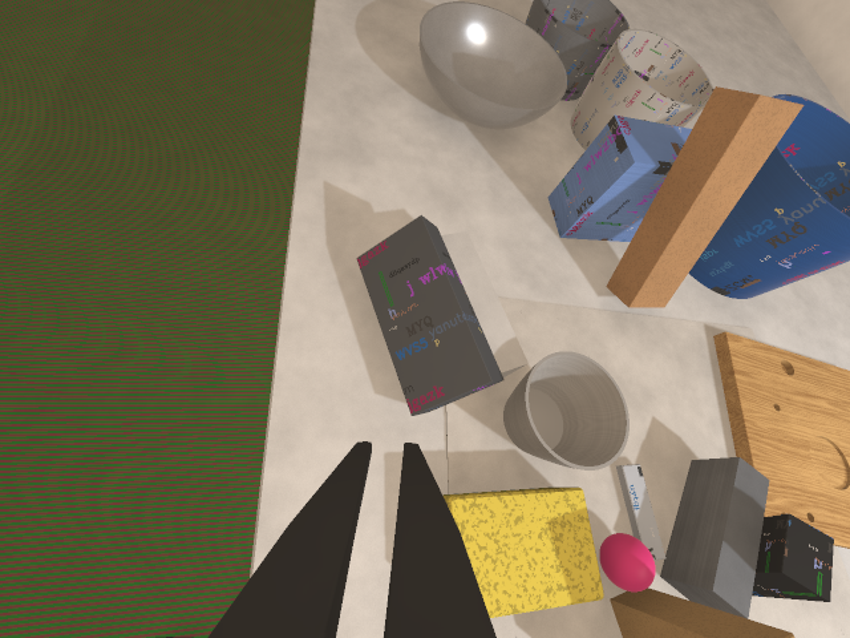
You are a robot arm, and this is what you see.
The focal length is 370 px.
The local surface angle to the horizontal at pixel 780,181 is 89°.
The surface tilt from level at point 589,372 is 80°.
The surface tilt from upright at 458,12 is 15°.
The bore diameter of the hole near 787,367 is 0.8 in.
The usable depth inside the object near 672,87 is 4.0 in.
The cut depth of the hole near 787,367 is 0.3 in.
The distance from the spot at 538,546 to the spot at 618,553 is 2.9 in.
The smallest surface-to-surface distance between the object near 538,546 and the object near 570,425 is 0.7 in.
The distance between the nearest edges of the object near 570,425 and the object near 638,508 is 2.2 in.
